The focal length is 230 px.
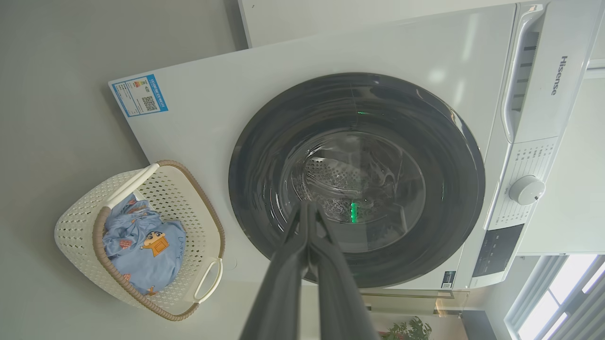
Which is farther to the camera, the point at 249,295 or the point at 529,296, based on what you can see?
the point at 529,296

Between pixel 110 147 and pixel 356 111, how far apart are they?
0.495m

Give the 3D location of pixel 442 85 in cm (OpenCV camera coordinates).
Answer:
(21.8, -14.9, 35.5)

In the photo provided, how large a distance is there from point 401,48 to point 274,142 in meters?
0.257

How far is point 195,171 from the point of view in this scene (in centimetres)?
51.1

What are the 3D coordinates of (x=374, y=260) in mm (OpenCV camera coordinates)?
(166, 184, 536)

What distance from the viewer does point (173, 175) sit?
1.579ft

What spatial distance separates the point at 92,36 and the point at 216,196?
0.407 m

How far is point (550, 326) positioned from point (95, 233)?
391.7 cm

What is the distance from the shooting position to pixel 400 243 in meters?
0.506

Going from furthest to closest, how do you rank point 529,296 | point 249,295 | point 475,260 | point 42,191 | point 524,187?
point 529,296
point 249,295
point 475,260
point 524,187
point 42,191

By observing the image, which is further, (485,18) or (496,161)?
(496,161)

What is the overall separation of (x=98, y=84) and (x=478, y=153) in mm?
714

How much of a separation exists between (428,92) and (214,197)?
47.5 centimetres

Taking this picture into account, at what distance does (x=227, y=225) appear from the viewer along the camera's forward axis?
58.6 cm

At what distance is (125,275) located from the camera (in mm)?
428

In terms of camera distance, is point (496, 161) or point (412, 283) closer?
point (496, 161)

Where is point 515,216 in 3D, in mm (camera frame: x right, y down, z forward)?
(438, 73, 461)

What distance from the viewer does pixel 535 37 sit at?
304 millimetres

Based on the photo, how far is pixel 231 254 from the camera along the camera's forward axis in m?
0.645

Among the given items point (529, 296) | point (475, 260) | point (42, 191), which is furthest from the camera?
point (529, 296)

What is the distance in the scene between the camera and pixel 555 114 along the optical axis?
355mm

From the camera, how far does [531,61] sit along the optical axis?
1.056ft
